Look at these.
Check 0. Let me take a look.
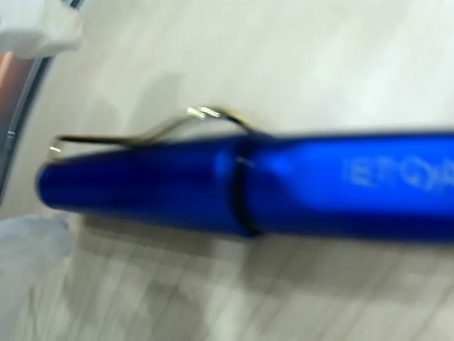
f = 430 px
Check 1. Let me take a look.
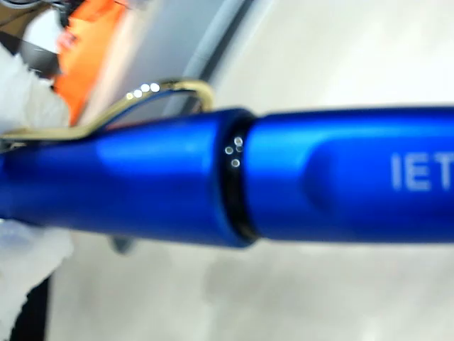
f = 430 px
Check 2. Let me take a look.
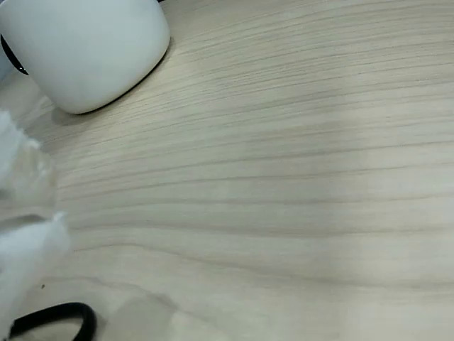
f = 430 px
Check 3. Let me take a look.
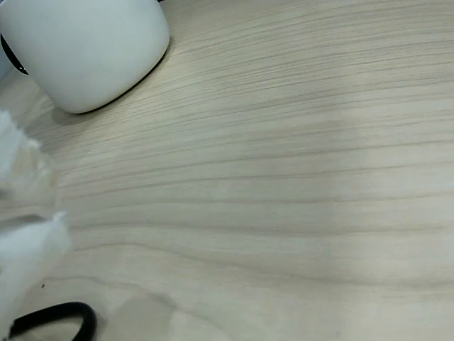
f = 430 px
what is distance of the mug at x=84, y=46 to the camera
17.7 cm
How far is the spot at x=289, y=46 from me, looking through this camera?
17.2 cm
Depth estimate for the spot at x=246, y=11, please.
22.4 cm
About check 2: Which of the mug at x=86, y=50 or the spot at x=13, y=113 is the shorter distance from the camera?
the mug at x=86, y=50
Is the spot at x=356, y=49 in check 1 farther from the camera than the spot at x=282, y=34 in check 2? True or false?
false
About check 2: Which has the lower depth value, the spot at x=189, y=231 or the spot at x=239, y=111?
the spot at x=189, y=231
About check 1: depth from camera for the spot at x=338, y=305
8.9 cm
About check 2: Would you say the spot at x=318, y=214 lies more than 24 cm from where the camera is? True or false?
false
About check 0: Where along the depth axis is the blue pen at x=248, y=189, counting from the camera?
5.6 cm
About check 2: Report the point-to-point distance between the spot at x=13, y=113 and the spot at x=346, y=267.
33.4 cm
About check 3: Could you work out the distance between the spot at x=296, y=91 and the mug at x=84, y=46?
10.5 cm
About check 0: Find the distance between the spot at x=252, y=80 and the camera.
7.1 cm
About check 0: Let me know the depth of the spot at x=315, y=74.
6.2 cm
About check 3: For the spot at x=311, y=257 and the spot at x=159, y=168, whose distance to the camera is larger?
the spot at x=159, y=168
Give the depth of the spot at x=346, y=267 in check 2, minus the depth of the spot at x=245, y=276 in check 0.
2.8 cm
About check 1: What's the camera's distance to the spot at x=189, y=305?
13.1 cm
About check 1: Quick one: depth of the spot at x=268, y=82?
13.5 cm
